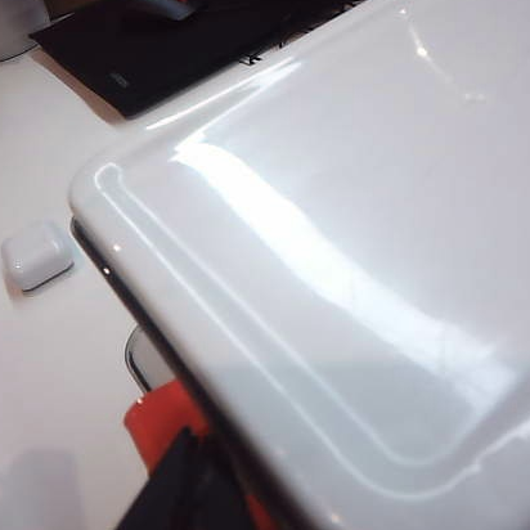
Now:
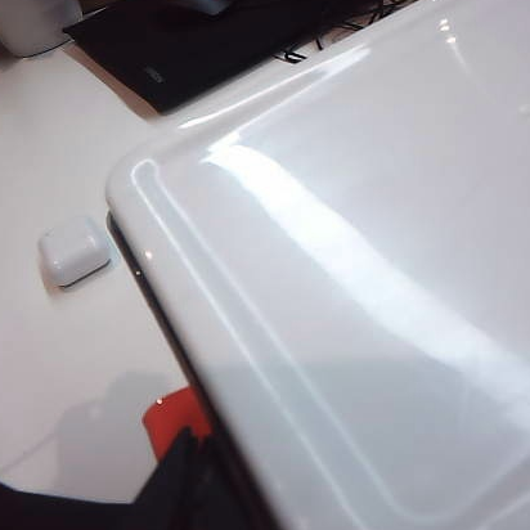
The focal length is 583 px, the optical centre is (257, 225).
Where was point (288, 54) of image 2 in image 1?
[252, 59]
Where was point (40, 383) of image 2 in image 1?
[3, 387]
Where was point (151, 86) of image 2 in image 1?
[116, 91]
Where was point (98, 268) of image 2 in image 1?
[62, 271]
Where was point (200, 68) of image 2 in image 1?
[165, 73]
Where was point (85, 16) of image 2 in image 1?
[52, 21]
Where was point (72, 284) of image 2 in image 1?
[36, 288]
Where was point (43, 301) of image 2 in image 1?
[6, 305]
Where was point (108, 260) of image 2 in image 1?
[72, 263]
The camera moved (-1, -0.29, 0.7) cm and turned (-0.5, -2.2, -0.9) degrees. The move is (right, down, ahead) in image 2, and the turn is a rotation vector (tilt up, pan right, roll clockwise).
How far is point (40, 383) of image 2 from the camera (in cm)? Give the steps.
In image 1: (3, 387)
Lens distortion: small
Corrected for the turn = (3, 387) rotated by (0.5, 2.2, 0.9) degrees = (27, 375)
Shift in x = 27 - 40 = -13 px
Pixels from centre = 27 - 257 = -230 px
Depth = (focal length * move right - pixels from centre * move ahead) / shift = (583 * (-1) - (-230) * 0.7) / (-13) = (-583 - (-161)) / (-13) = -422 / (-13) = 32.5 cm
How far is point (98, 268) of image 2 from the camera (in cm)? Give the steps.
In image 1: (62, 271)
Lens distortion: small
Corrected for the turn = (62, 271) rotated by (0.5, 2.2, 0.9) degrees = (86, 263)
Shift in x = 86 - 98 = -12 px
Pixels from centre = 86 - 257 = -171 px
Depth = (focal length * move right - pixels from centre * move ahead) / shift = (583 * (-1) - (-171) * 0.7) / (-12) = (-583 - (-119.7)) / (-12) = -463.3 / (-12) = 38.6 cm
